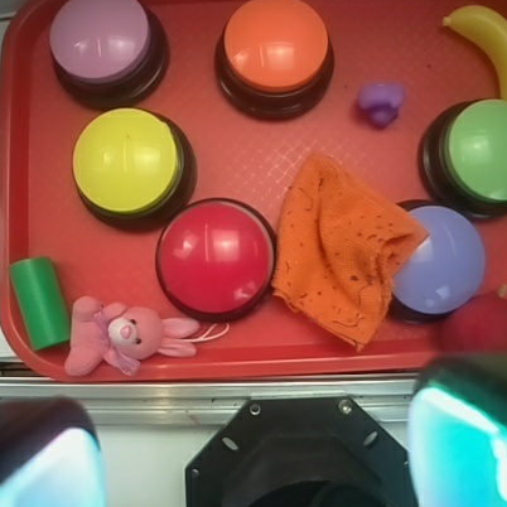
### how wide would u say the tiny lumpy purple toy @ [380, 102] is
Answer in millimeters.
It's about 30 millimeters across.

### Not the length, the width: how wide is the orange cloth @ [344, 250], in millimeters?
The orange cloth @ [344, 250]: about 91 millimeters.

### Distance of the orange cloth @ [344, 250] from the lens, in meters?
Depth: 0.270 meters.

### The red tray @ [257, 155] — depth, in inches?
Roughly 12.3 inches.

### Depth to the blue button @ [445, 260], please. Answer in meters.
The depth is 0.271 meters.

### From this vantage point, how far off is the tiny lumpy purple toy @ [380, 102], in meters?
Close to 0.286 meters.

